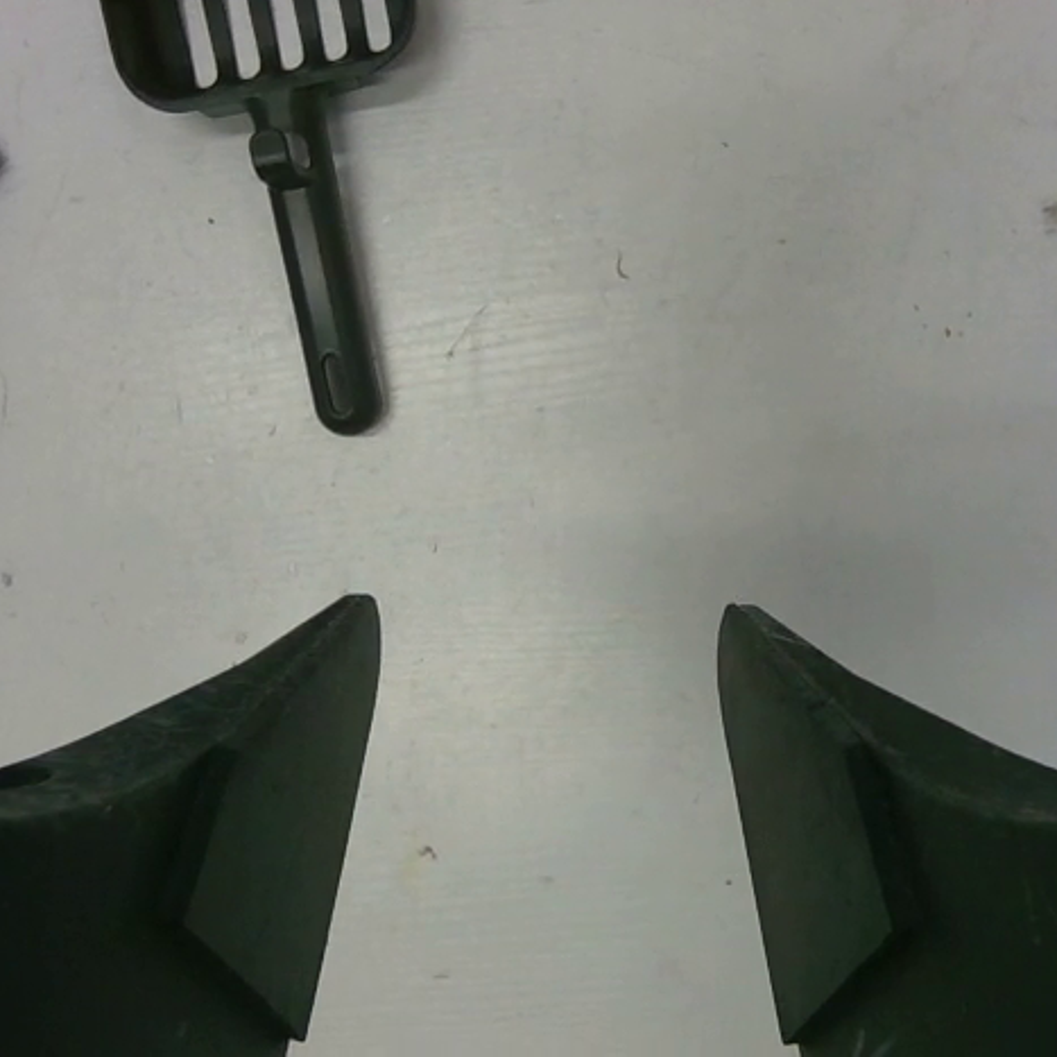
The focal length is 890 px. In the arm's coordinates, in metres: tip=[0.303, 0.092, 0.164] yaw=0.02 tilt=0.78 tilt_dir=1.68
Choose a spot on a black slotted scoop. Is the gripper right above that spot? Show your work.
Black slotted scoop: at (270, 66)
Going straight down, the gripper lands at: (596, 520)
Offset right in the picture ~ -0.114 m
Offset up in the picture ~ 0.156 m
Picture right, in the arm's axes = (cos(yaw), sin(yaw)) = (cos(0.02), sin(0.02)) = (1.000, 0.020)
Picture up, in the arm's axes = (-sin(yaw), cos(yaw)) = (-0.020, 1.000)
Move = offset right * picture right + offset up * picture up = -0.114 * (1.000, 0.020) + 0.156 * (-0.020, 1.000) = (-0.117, 0.154) m
Goal = tip + move = (0.303, 0.092) + (-0.117, 0.154) = (0.186, 0.246) m
Length of the move = sqrt((-0.117)**2 + 0.154**2) = 0.193 m
Lined up (within 0.02 m)? 0.193 >= 0.02, so no
